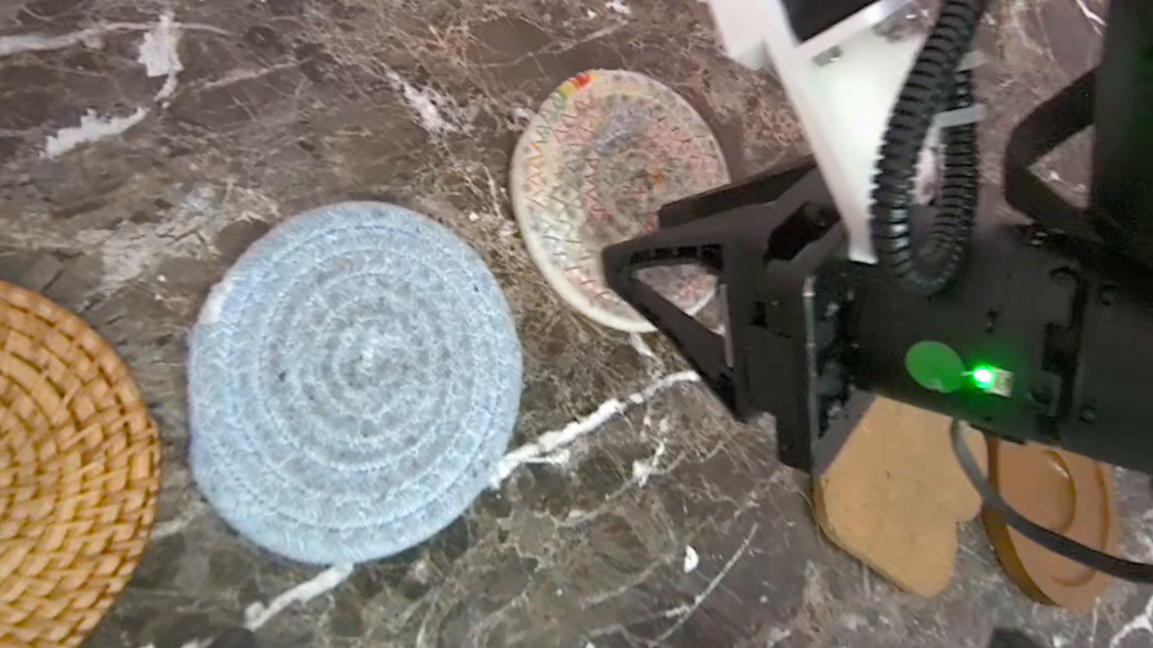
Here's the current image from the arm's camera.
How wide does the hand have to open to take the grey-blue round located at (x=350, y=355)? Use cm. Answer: 10.2 centimeters
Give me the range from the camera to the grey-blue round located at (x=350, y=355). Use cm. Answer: 23.9 centimeters
